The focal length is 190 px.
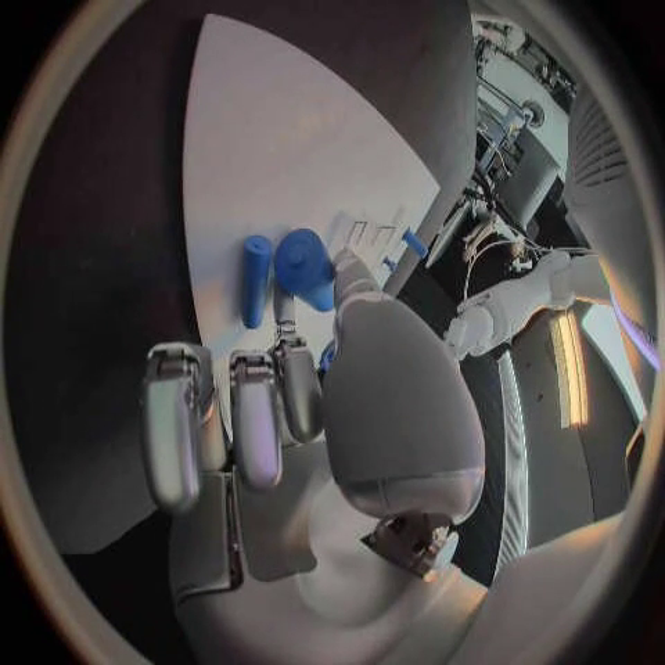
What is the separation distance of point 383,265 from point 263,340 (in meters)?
0.20

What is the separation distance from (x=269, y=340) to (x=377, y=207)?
147 millimetres

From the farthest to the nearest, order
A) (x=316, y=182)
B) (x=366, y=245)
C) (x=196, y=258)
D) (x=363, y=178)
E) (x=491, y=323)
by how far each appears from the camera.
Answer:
1. (x=491, y=323)
2. (x=366, y=245)
3. (x=363, y=178)
4. (x=316, y=182)
5. (x=196, y=258)

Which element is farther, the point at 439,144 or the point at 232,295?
the point at 439,144

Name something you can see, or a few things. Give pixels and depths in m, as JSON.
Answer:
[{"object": "blue cylinder", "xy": [255, 277], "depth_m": 0.090}]

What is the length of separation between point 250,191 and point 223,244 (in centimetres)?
2.5

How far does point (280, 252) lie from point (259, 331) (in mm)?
66

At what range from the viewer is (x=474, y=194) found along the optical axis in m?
0.61

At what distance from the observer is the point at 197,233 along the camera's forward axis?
66mm

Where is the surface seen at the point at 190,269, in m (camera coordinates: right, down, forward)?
(-0.067, -0.024, 0.074)

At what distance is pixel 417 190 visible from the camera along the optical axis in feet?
0.66

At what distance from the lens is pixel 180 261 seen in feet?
0.23

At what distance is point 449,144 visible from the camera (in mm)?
184

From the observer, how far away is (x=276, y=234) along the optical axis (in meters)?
0.10

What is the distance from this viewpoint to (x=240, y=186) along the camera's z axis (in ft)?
0.22

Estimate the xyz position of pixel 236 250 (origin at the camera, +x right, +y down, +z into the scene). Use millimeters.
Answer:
(-48, -35, 88)

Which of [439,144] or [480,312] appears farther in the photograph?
[480,312]

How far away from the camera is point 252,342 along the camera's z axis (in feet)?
0.52
